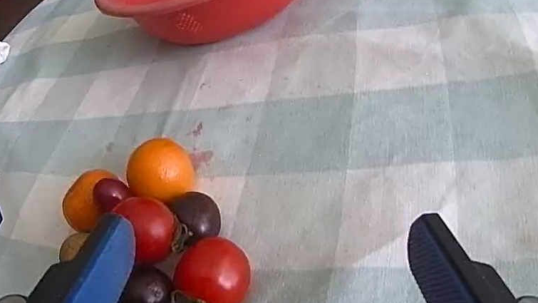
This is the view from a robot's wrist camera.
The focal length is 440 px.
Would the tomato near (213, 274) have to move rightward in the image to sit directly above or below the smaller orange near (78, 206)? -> no
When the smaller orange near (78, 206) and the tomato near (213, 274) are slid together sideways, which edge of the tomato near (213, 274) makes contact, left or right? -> left
